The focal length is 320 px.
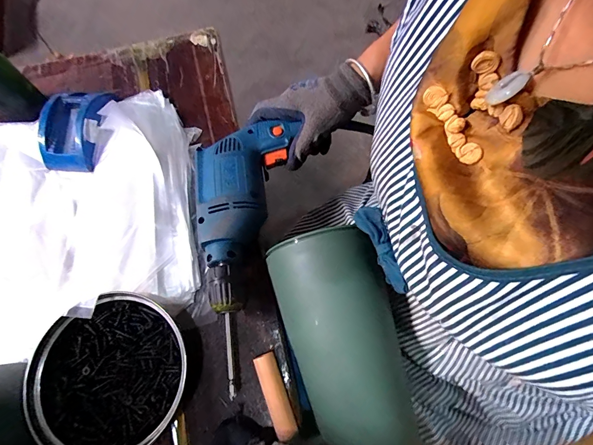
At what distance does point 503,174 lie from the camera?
0.567 feet

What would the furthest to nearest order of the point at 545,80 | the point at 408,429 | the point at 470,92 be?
the point at 408,429
the point at 470,92
the point at 545,80

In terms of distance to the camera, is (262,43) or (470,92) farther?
(262,43)

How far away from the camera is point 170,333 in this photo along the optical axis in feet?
1.06

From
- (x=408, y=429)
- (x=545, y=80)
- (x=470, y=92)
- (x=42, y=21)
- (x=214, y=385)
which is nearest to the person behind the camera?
(x=545, y=80)

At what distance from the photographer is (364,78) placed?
36.9cm

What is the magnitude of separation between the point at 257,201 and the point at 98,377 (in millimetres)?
241

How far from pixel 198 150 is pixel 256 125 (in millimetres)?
80

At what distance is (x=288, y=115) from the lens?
1.309 feet

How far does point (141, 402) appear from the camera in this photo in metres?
0.30

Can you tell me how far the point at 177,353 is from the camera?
316mm

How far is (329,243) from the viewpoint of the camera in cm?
34.2

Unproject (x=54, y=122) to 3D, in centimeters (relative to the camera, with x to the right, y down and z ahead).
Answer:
(-32.1, -13.2, 42.3)

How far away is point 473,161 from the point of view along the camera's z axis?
0.19 meters

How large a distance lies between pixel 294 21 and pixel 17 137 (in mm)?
1479

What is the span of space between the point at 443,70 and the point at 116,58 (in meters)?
0.55

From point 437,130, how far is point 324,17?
172.1 centimetres

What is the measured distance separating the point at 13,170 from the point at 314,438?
516 millimetres

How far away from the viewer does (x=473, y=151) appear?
0.618ft

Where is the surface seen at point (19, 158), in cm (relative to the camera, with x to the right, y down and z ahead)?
(-38.3, -8.8, 43.8)

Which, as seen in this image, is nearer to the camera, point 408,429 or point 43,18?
point 408,429

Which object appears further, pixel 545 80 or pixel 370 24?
pixel 370 24

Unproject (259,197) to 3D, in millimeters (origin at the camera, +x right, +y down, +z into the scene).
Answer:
(-44, -30, 385)
